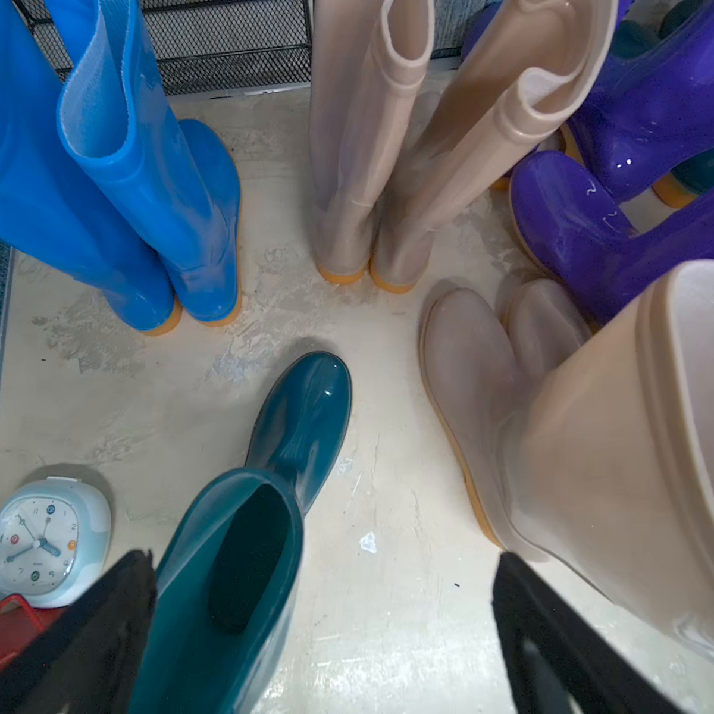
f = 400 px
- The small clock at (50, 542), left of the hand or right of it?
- Left.
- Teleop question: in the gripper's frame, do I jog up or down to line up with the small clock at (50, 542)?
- Down.
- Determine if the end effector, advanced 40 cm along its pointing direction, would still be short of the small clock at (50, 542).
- No.
